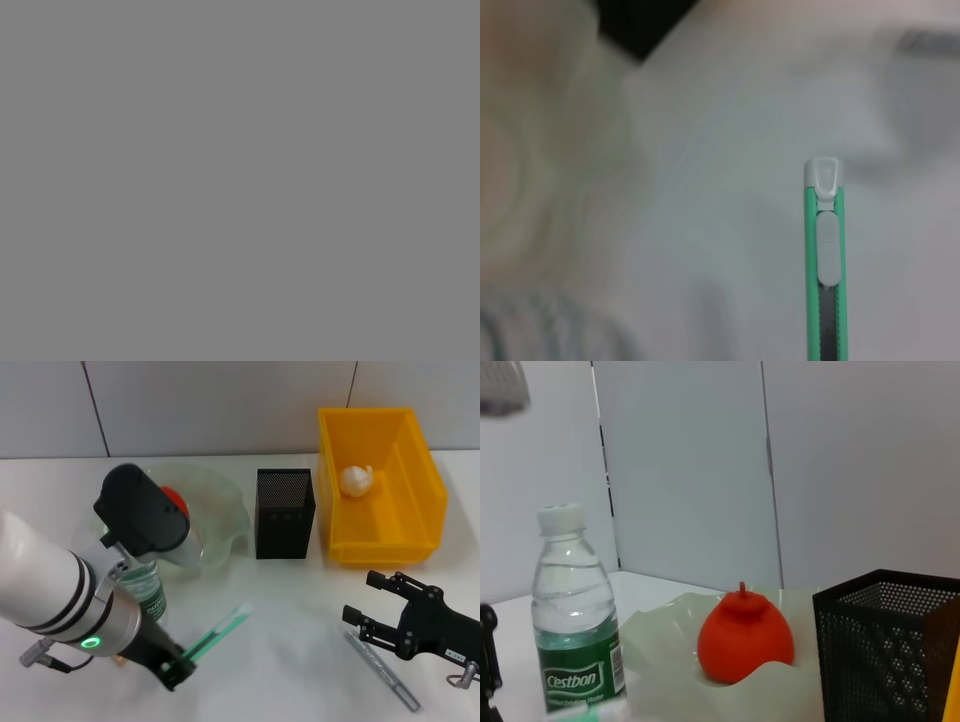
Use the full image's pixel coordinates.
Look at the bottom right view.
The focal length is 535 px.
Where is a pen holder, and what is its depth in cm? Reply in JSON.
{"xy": [892, 646], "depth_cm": 29.2}
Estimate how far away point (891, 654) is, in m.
0.294
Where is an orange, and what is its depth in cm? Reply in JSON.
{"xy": [745, 643], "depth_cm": 45.6}
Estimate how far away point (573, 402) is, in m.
0.935
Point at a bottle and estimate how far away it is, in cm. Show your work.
Pixel: (575, 616)
Edge pixels: (531, 612), (614, 599)
Span in pixels = sqrt((614 - 531)^2 + (612 - 599)^2) = 84 px
Actual span: about 5.9 cm
Depth = focal length * actual span / span in pixels = 535 * 5.9 / 84 = 37.6 cm
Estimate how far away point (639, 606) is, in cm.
74.8
